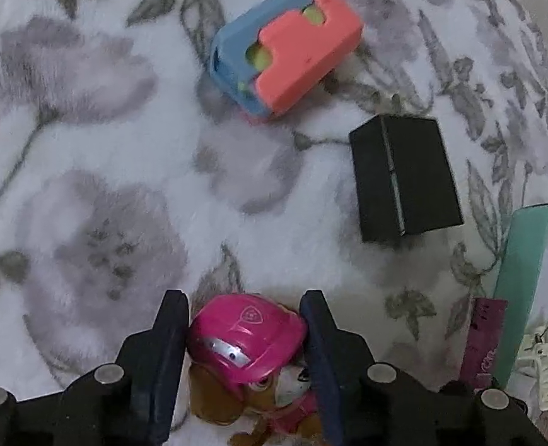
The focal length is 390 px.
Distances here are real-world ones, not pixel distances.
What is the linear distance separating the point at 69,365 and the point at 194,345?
0.056 metres

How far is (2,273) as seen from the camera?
0.111 meters

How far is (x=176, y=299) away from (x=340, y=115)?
11.3 cm

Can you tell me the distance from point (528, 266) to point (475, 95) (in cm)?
11.3

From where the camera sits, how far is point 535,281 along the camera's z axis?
0.604 feet

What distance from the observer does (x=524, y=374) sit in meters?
0.197

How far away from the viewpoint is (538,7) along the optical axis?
294mm

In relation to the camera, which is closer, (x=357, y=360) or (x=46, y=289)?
(x=357, y=360)

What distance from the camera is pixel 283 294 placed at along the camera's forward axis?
154 millimetres

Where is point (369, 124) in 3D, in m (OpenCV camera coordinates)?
(0.041, -0.041, 0.159)

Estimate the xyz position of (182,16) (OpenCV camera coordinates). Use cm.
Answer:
(-3.8, -8.9, 14.7)

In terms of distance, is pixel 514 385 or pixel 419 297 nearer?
pixel 419 297

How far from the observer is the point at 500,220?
8.62 inches

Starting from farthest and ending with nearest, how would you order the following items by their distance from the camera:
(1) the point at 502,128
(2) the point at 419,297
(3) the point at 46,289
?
(1) the point at 502,128 > (2) the point at 419,297 > (3) the point at 46,289

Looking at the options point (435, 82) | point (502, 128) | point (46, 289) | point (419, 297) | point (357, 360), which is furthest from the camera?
point (502, 128)

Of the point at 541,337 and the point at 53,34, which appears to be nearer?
the point at 53,34

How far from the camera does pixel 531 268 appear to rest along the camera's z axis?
0.191m

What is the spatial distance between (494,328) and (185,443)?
0.141m

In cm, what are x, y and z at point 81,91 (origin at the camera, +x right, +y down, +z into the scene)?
(-7.2, -4.9, 12.8)

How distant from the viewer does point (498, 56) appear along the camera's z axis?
242 millimetres

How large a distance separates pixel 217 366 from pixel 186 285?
4.6 centimetres

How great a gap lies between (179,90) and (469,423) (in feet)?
0.477

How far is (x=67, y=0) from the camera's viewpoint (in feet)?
0.414
